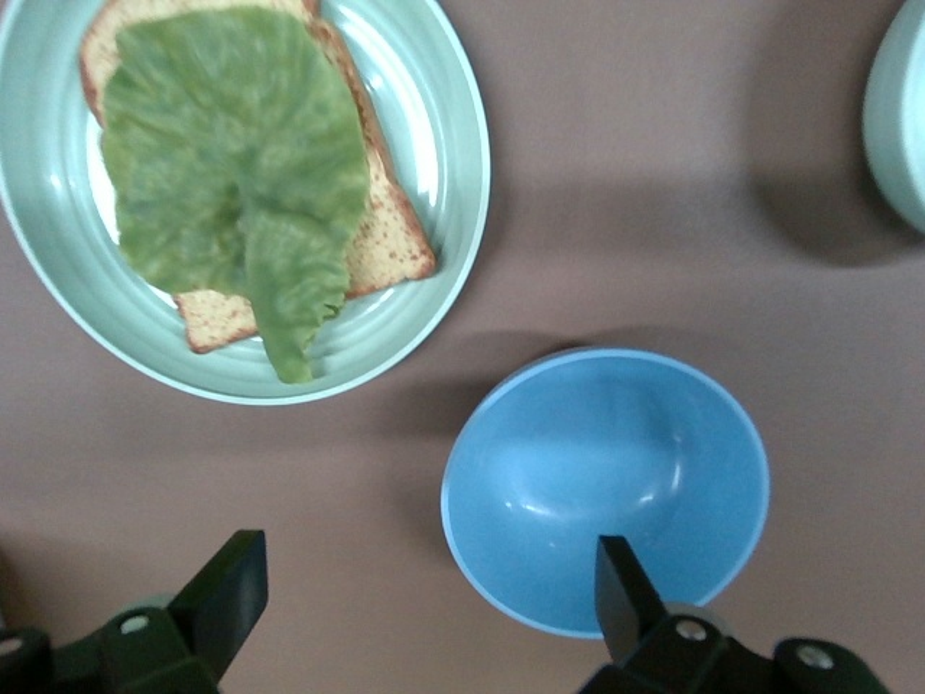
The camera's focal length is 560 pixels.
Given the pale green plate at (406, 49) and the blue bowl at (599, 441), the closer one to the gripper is the blue bowl.
